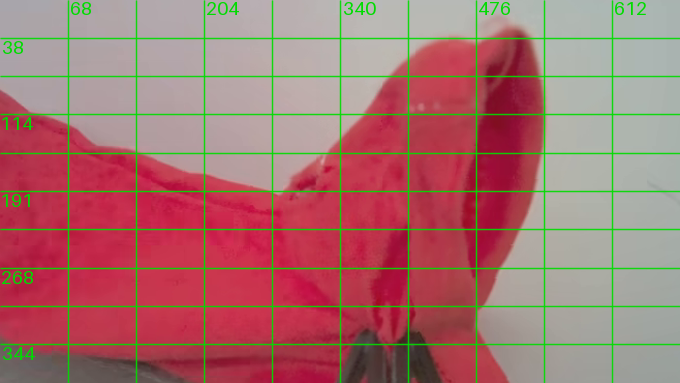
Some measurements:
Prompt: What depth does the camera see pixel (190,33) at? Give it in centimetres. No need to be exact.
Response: Approximately 25 cm

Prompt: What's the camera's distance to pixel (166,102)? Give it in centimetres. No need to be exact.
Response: Approximately 28 cm

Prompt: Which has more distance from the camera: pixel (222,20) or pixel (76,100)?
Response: Pixel (76,100)

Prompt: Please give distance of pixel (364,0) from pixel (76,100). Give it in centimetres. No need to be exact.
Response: Approximately 18 cm

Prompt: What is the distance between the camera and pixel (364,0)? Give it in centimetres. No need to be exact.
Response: Approximately 21 cm

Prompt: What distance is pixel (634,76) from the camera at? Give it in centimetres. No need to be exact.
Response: Approximately 18 cm

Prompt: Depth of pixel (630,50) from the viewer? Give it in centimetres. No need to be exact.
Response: Approximately 18 cm

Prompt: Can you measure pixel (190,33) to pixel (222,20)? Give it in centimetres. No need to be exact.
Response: Approximately 2 cm

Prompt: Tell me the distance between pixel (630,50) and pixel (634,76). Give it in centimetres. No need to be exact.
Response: Approximately 1 cm

